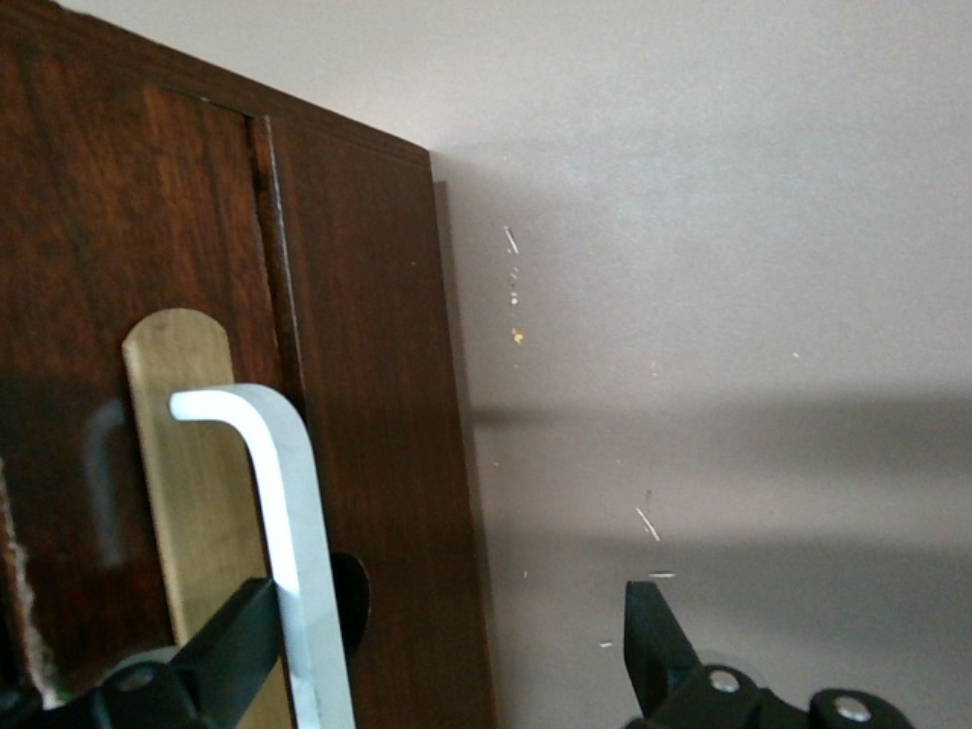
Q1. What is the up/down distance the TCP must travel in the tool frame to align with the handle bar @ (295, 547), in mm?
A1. up 22 mm

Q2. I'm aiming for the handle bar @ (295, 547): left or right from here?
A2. left

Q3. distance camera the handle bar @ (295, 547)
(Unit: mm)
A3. around 140 mm

